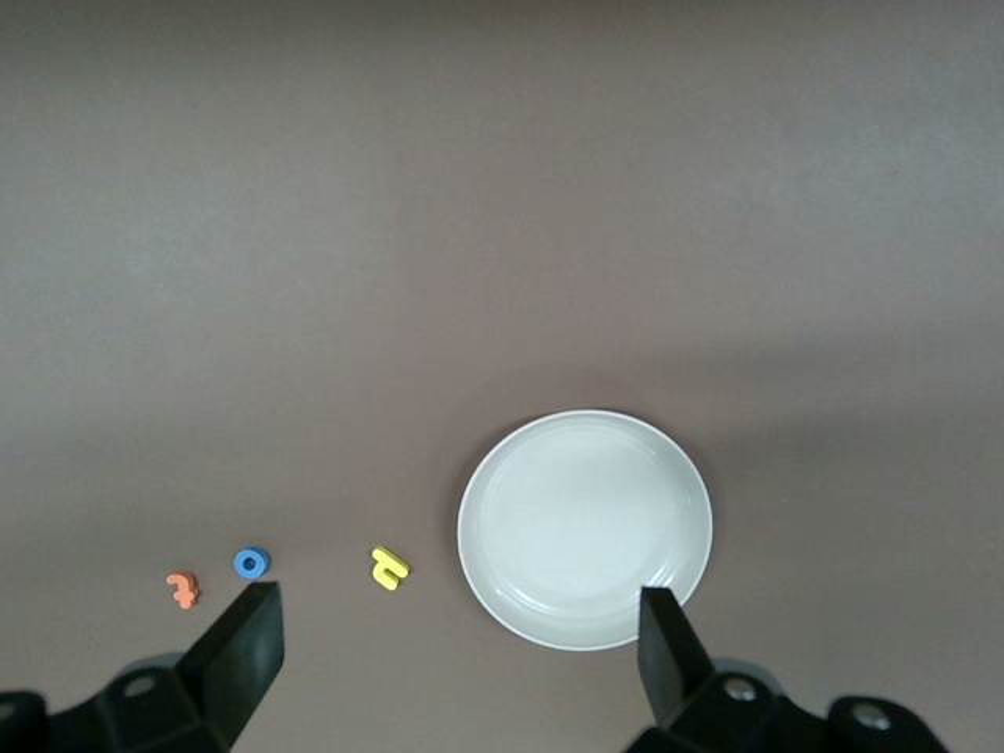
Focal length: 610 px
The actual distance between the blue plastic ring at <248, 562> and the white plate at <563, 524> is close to 26 centimeters.
